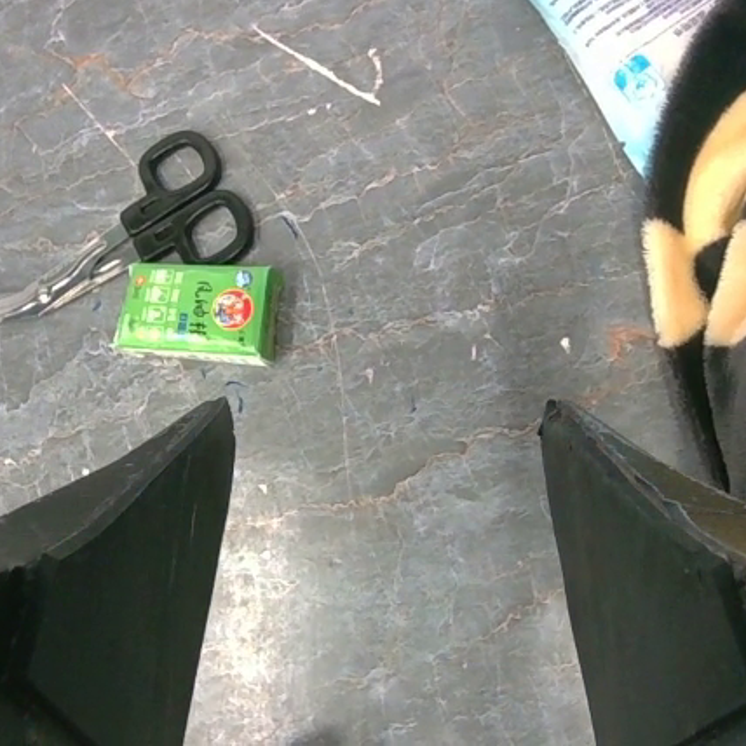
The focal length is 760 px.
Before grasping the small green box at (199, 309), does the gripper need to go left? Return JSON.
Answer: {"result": true}
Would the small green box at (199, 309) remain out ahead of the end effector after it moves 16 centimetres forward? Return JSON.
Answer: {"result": false}
